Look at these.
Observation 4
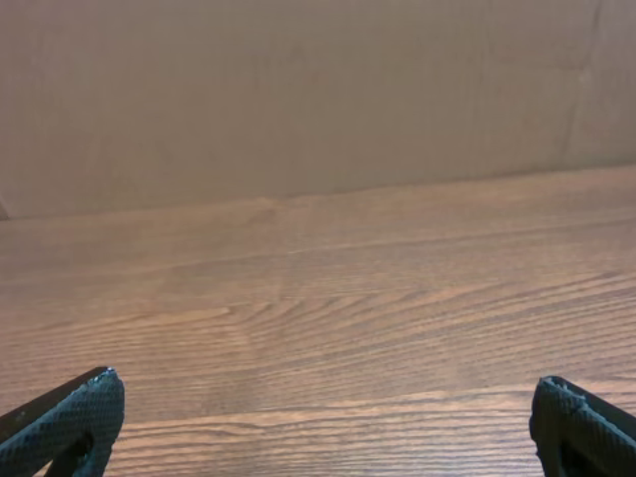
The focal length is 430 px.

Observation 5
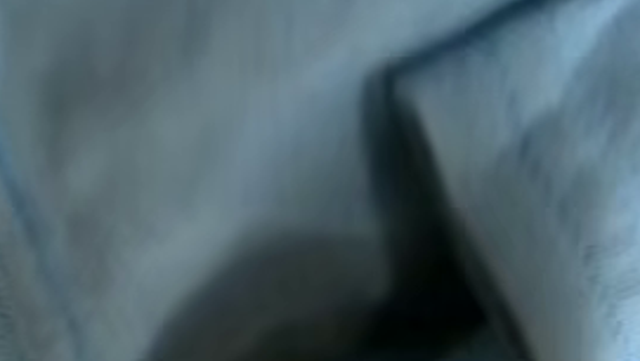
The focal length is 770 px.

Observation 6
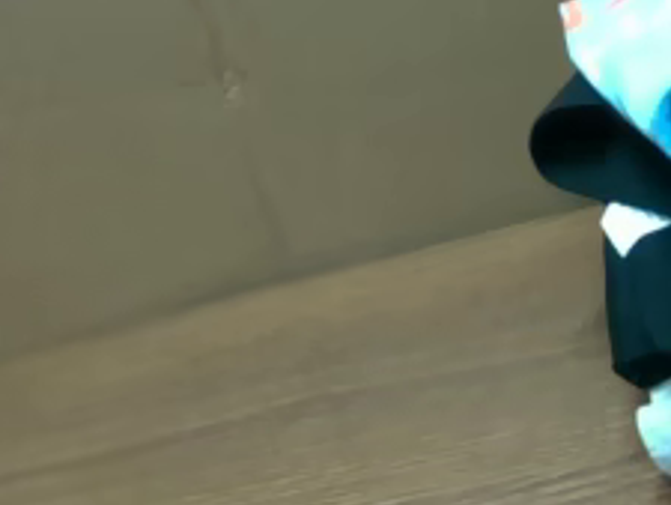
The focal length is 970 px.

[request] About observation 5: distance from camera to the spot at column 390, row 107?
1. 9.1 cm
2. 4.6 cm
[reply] 1. 9.1 cm
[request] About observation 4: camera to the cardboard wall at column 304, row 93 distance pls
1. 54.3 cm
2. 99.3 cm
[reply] 1. 54.3 cm
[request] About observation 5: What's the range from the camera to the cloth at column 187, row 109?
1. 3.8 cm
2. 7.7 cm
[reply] 2. 7.7 cm
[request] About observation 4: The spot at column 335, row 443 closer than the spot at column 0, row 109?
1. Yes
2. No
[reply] 1. Yes
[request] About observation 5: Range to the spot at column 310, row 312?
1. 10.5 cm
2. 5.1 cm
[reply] 1. 10.5 cm
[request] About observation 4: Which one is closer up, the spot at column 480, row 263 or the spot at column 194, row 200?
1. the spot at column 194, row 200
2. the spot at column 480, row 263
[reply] 2. the spot at column 480, row 263
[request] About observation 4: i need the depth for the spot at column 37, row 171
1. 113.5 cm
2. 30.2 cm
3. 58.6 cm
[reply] 3. 58.6 cm
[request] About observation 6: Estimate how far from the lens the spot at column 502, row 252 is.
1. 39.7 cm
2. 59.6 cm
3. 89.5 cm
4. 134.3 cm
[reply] 2. 59.6 cm
